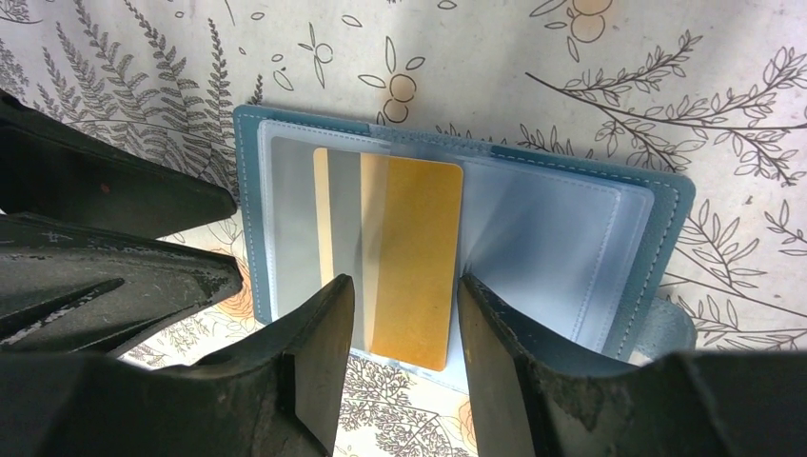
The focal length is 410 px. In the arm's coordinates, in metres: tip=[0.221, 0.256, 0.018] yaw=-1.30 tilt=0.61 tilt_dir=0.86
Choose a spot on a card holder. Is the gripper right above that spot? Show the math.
Card holder: pixel (567, 228)
Where the gripper would land: (412, 274)
Offset right in the picture: about 0.052 m
Offset up in the picture: about 0.025 m
Picture right, in the arm's axes = (cos(yaw), sin(yaw)) = (cos(-1.30), sin(-1.30)) = (0.267, -0.964)
Picture up, in the arm's axes = (-sin(yaw), cos(yaw)) = (0.964, 0.267)
Move = offset right * picture right + offset up * picture up = 0.052 * (0.267, -0.964) + 0.025 * (0.964, 0.267) = (0.038, -0.043) m
Goal = tip + move = (0.221, 0.256) + (0.038, -0.043) = (0.259, 0.213) m
Distance to move = sqrt(0.038^2 + (-0.043)^2) = 0.057 m
Lined up (within 0.02 m)? 0.057 >= 0.02, so no
